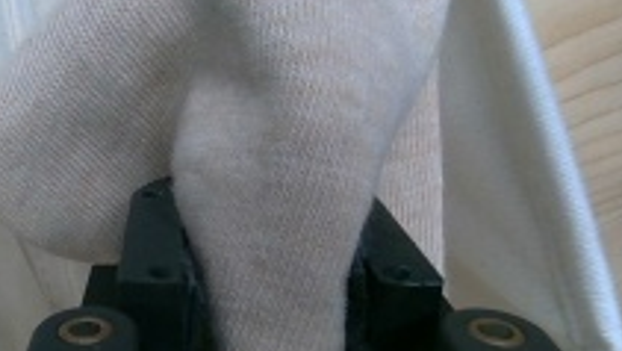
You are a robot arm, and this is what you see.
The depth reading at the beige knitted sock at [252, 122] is 8.8 cm.
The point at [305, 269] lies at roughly 8.5 cm from the camera.
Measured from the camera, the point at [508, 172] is 12.3 cm away.
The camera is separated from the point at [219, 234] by 8.7 cm.
